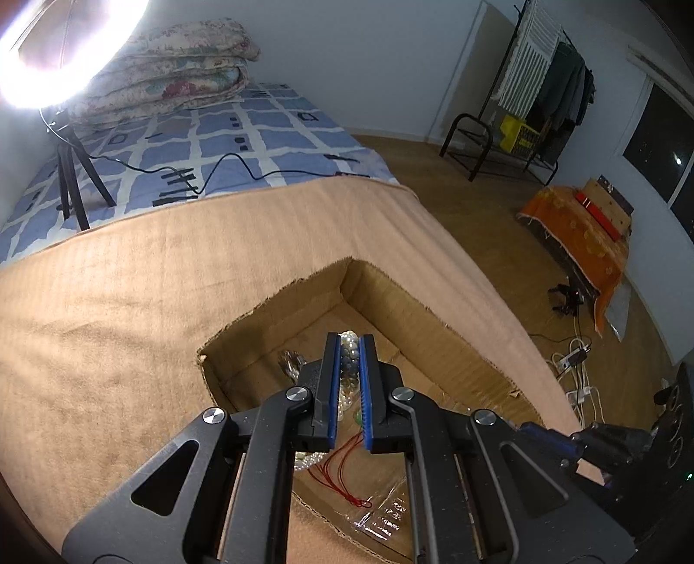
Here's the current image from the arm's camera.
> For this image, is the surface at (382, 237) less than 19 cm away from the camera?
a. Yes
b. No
b
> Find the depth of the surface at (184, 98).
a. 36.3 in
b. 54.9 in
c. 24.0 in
c
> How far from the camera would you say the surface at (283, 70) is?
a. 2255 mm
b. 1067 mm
b
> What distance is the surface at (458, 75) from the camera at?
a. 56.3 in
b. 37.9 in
a
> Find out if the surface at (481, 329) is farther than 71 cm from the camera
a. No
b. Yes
a
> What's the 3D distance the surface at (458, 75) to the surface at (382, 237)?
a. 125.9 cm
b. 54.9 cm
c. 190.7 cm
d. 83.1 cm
c
